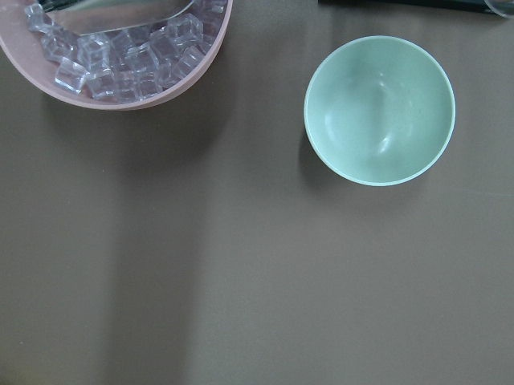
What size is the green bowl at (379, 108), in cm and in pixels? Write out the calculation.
Real size ≈ 13.6 cm
Edges: (304, 111), (454, 111)
Size in pixels = 454 − 304 = 150 px
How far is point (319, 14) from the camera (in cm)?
39.4
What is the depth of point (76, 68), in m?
0.33
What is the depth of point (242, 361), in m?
0.39
